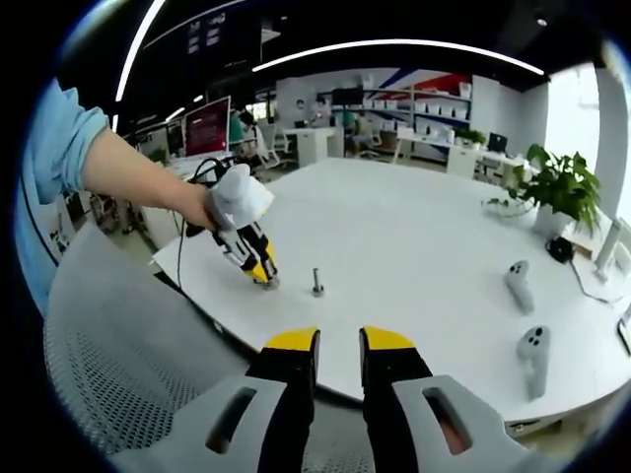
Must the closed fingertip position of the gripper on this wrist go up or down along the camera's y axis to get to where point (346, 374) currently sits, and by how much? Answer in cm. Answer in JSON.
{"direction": "down", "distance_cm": 13.1}

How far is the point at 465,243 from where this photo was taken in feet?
1.552

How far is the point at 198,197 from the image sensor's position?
246 millimetres

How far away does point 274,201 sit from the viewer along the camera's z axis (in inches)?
29.10

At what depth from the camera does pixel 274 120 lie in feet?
18.203

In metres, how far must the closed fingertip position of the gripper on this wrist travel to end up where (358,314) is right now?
0.216

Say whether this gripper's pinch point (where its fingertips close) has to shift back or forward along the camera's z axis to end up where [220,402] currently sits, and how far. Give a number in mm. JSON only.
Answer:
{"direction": "back", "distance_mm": 85}

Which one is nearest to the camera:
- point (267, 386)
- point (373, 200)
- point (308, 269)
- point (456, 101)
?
point (267, 386)

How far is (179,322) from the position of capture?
0.996ft

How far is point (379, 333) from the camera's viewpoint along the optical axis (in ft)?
0.315

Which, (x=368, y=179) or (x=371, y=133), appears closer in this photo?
(x=368, y=179)

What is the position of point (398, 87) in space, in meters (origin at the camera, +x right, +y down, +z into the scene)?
(1.718, -3.741, 3.990)

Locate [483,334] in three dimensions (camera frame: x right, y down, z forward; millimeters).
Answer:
(262, 164, 256)

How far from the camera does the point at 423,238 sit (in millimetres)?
502

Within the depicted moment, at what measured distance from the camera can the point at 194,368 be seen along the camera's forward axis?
0.762ft

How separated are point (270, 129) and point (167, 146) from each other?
3.520 metres

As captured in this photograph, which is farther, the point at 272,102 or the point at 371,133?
the point at 272,102

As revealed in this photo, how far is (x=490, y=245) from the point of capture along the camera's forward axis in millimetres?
456

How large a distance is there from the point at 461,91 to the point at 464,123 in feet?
2.651

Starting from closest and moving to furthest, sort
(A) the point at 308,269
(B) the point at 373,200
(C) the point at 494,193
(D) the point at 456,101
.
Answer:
(A) the point at 308,269 < (B) the point at 373,200 < (C) the point at 494,193 < (D) the point at 456,101

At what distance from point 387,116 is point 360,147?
4.120 feet

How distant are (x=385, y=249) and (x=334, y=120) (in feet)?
14.917

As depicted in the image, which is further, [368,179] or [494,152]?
[494,152]

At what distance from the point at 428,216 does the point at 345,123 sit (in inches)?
147.14

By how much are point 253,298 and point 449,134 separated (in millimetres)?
3284

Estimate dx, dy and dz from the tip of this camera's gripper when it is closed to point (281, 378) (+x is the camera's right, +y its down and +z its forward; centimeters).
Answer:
(-2.8, -0.5, -6.7)

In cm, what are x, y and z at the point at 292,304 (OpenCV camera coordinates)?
(-6.5, 11.6, 35.2)
